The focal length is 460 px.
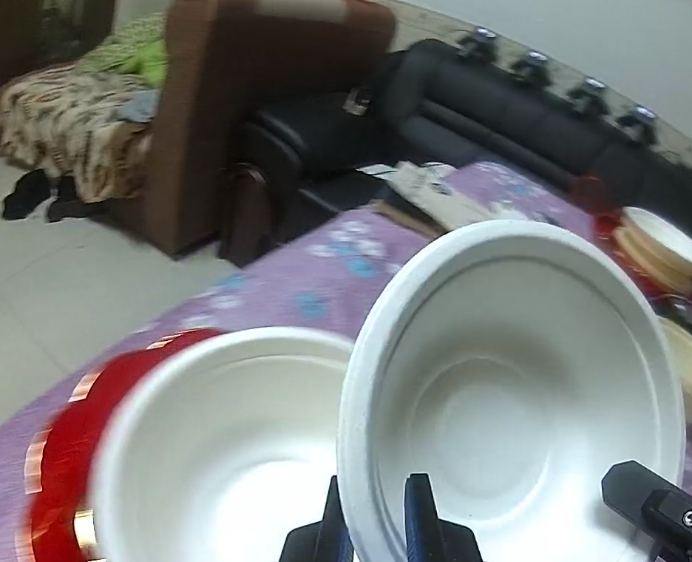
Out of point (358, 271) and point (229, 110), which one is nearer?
point (358, 271)

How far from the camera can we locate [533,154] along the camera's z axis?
4.677ft

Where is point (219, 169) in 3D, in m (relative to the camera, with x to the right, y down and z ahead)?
(-0.408, -0.369, 1.409)

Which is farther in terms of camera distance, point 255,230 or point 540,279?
point 255,230

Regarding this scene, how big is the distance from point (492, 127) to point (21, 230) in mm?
1802

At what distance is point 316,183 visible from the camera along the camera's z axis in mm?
1339

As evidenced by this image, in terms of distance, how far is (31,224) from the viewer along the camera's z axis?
1.511 meters

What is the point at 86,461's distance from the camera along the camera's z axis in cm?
16.7

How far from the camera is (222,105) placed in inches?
49.33

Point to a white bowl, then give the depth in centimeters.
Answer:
(509, 401), 15.7 centimeters

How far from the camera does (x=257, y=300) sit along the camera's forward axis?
328mm

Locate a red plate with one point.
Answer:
(63, 482)

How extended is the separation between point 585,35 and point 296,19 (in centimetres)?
104.7

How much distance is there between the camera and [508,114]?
143.9 cm

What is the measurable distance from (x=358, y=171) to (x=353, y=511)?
1.444m

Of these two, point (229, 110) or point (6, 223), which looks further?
point (6, 223)

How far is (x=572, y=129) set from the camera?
1371mm

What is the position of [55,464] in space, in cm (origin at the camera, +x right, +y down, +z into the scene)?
(-13.1, 7.4, 16.0)

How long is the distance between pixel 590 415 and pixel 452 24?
1.901 m
